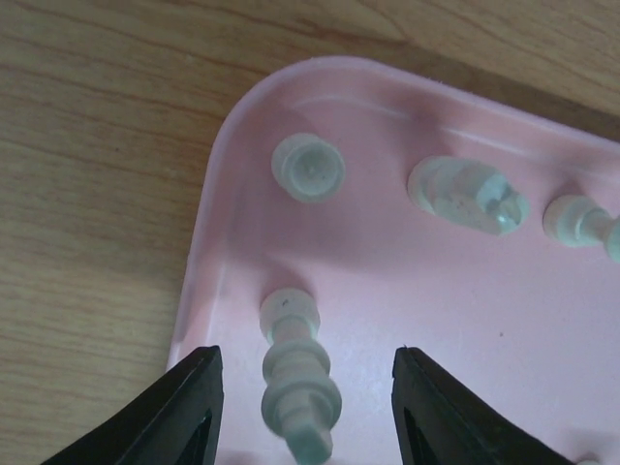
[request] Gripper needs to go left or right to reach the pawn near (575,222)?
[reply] right
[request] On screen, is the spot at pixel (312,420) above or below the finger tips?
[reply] below
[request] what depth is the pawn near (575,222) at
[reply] about 11.3cm
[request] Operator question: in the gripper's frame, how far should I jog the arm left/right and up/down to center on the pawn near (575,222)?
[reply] right 8.1cm and up 2.7cm
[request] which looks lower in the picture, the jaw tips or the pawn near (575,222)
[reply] the jaw tips
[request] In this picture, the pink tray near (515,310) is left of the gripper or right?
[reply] right
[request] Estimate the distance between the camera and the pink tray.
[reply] about 13.1cm
